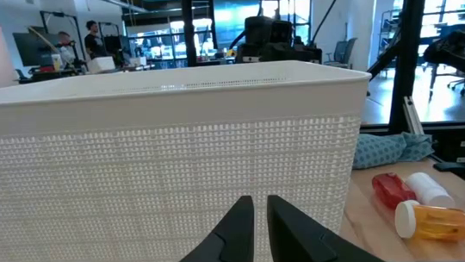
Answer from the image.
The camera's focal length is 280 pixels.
closer to the fingers: the white cap @ <406, 220> or the red bottle
white cap
